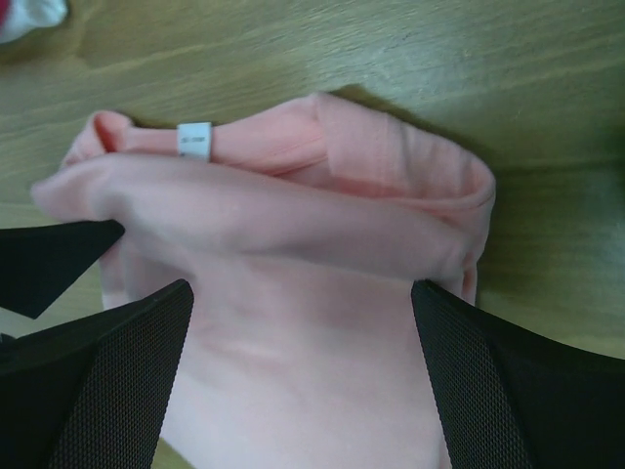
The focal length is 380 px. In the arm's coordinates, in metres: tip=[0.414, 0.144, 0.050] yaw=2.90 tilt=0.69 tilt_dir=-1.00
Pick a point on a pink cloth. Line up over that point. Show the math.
Pink cloth: pixel (326, 204)
Going straight down, the gripper lands at: (320, 269)
Offset right in the picture ≈ 0.006 m
Offset up in the picture ≈ 0.032 m
Picture right, in the arm's axes = (cos(yaw), sin(yaw)) = (cos(2.90), sin(2.90)) = (-0.971, 0.239)
Picture up, in the arm's axes = (-sin(yaw), cos(yaw)) = (-0.239, -0.971)
Move = offset right × picture right + offset up × picture up = 0.006 × (-0.971, 0.239) + 0.032 × (-0.239, -0.971) = (-0.013, -0.030) m
Goal = tip + move = (0.414, 0.144) + (-0.013, -0.030) = (0.401, 0.114) m
Length of the move = √((-0.013)² + (-0.030)²) = 0.033 m
Lined up to begin with (within 0.02 m)? 0.033 ≥ 0.02, so no
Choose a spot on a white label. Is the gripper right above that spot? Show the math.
White label: pixel (193, 136)
Going straight down, the gripper lands at: (320, 269)
Offset right in the picture ≈ -0.076 m
Offset up in the picture ≈ 0.049 m
Picture right, in the arm's axes = (cos(yaw), sin(yaw)) = (cos(2.90), sin(2.90)) = (-0.971, 0.239)
Picture up, in the arm's axes = (-sin(yaw), cos(yaw)) = (-0.239, -0.971)
Move = offset right × picture right + offset up × picture up = -0.076 × (-0.971, 0.239) + 0.049 × (-0.239, -0.971) = (0.062, -0.066) m
Goal = tip + move = (0.414, 0.144) + (0.062, -0.066) = (0.476, 0.078) m
Length of the move = √(0.062² + (-0.066)²) = 0.091 m
Lined up (within 0.02 m)? 0.091 ≥ 0.02, so no
